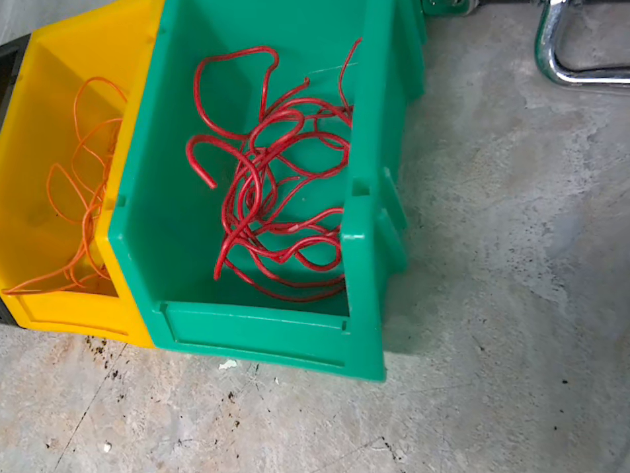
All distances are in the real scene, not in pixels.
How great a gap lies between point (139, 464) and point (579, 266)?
0.239 metres

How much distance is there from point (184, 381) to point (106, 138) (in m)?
0.188

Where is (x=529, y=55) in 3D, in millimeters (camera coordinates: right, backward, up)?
(99, -241, 79)

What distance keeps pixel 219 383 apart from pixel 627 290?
18.6 cm

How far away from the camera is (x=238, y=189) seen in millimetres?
263

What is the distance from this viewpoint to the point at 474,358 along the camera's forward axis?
199 mm

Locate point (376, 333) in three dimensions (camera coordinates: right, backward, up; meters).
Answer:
(0.022, -0.170, -0.035)

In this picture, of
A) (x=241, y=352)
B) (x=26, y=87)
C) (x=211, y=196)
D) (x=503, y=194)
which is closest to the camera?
(x=241, y=352)

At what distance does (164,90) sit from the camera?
0.218 m

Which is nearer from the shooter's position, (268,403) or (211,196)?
(268,403)

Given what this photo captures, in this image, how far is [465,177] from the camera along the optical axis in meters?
0.230

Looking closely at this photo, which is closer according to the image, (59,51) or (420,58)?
(420,58)

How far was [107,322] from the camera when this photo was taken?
0.233 m

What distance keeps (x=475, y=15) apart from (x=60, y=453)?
0.344 meters

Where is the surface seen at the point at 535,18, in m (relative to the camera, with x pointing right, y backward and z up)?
(0.103, -0.246, 0.096)

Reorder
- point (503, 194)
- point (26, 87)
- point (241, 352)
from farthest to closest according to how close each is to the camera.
point (26, 87), point (503, 194), point (241, 352)

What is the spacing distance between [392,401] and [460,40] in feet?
0.580

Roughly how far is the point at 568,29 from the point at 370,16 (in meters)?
0.109

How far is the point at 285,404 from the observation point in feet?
0.722

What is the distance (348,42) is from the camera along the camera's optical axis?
25.3cm

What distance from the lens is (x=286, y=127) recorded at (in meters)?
0.273

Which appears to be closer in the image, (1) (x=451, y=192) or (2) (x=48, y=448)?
(1) (x=451, y=192)

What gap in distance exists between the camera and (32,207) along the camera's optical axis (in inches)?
10.58
